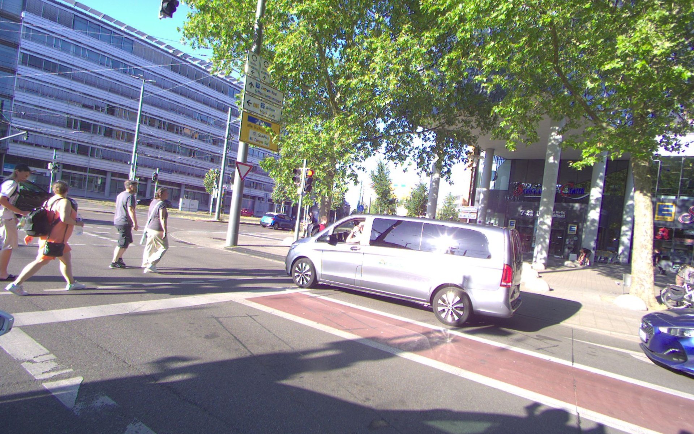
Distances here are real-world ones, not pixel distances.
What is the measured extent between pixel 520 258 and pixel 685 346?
8.01 feet

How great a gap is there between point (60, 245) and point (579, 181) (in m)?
50.2

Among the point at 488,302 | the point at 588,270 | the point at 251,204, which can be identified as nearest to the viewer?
the point at 488,302

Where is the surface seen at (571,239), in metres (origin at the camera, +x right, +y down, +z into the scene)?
(19.10, 1.10, 30.56)

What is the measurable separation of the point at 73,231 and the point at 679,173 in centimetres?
4959

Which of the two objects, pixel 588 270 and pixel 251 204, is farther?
pixel 251 204

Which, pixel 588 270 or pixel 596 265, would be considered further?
pixel 596 265

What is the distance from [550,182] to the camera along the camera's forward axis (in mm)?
22790

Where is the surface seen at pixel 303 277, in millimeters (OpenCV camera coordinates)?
(-1051, 1140, 8237)

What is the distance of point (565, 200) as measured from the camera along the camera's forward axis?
35.3 meters

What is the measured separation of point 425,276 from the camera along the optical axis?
6.70 m

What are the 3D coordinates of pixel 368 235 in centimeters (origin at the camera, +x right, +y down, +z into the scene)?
(41, 18, 745)

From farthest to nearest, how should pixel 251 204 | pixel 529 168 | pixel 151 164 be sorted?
pixel 251 204
pixel 151 164
pixel 529 168

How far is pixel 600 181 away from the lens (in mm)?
27134

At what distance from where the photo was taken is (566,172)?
42804mm

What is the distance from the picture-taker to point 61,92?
48912mm

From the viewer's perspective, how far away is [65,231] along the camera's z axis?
16.9 feet

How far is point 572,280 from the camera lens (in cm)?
1778

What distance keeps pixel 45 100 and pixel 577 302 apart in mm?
62911

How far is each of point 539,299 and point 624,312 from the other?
2.16 meters

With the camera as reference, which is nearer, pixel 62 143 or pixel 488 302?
pixel 488 302

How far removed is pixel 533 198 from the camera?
3687cm

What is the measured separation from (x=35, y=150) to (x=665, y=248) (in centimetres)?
7532
